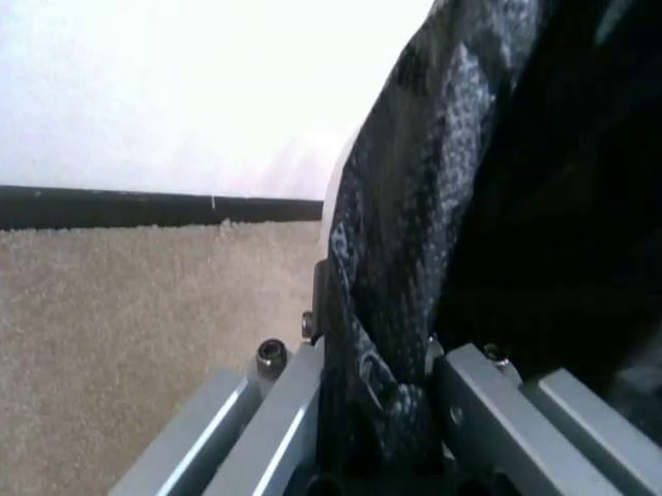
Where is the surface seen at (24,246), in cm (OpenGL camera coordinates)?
(-36.5, 0.3, -39.5)

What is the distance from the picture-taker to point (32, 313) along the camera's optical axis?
1.223ft

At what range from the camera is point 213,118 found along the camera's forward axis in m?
0.447

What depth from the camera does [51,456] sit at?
33.1 cm

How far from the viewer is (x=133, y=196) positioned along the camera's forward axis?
47.5 centimetres

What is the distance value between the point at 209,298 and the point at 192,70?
10.68 inches

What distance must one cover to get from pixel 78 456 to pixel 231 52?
1.216 ft

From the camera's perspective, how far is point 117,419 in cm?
38.3

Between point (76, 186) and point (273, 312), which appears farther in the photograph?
point (273, 312)

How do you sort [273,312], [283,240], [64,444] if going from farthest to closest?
[283,240]
[273,312]
[64,444]

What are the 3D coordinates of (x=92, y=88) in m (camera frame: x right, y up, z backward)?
(-0.243, 0.124, -0.339)

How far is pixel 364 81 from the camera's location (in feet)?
1.840

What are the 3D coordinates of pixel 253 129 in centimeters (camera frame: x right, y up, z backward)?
(-11.3, 13.5, -50.1)

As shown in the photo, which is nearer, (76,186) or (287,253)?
(76,186)

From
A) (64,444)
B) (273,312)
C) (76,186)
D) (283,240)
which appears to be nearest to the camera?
(64,444)

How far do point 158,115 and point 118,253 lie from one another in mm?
172

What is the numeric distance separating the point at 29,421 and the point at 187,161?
28.4 centimetres

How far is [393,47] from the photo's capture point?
1.771 feet

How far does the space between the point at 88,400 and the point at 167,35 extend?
31.3cm

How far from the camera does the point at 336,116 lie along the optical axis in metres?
0.587

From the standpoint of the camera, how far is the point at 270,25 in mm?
395

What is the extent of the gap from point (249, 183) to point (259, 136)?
8.8cm

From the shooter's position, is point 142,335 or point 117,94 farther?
point 142,335
